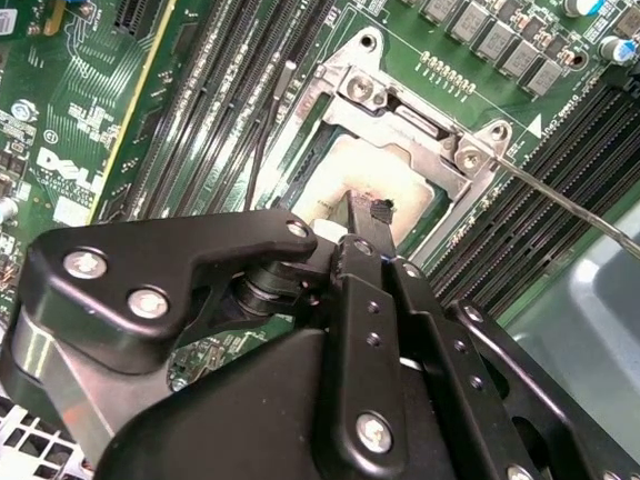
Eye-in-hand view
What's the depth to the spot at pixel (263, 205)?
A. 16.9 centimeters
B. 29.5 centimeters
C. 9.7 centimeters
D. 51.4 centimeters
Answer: A
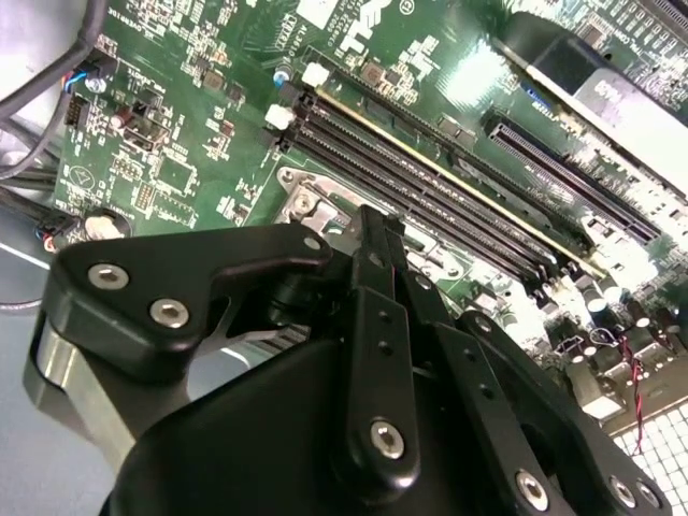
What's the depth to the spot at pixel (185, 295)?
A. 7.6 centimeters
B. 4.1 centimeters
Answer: A
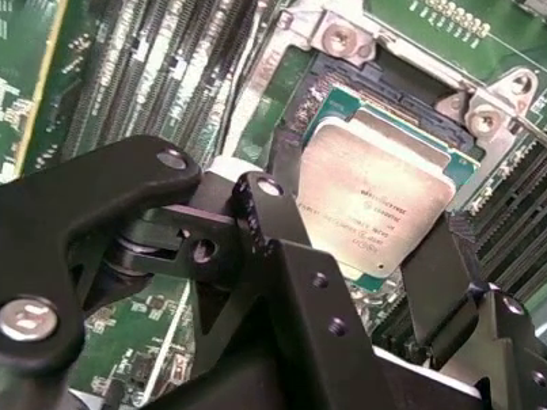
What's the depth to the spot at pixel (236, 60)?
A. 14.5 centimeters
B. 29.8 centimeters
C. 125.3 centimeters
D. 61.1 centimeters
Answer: A
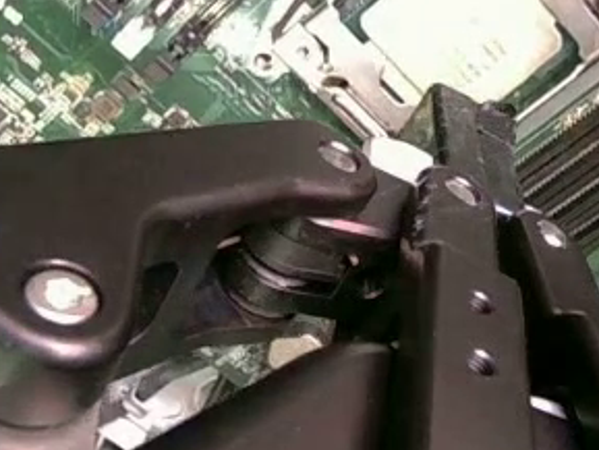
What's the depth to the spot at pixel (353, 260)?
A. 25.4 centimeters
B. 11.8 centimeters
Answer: B
